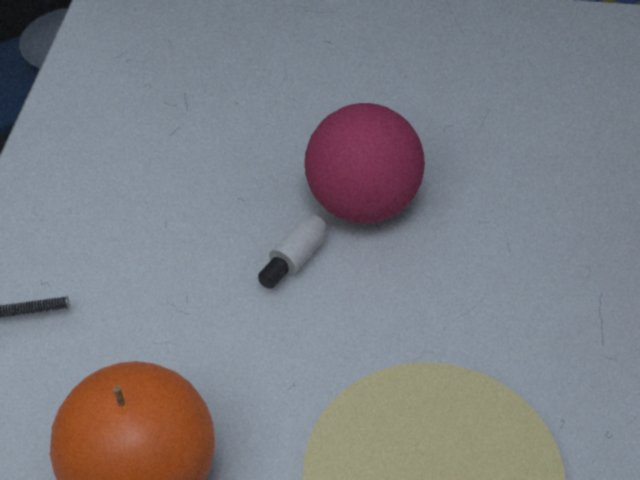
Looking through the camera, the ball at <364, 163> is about 45.6 centimetres away.
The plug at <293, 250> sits 46.9 centimetres from the camera.
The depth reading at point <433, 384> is 43.4 centimetres.
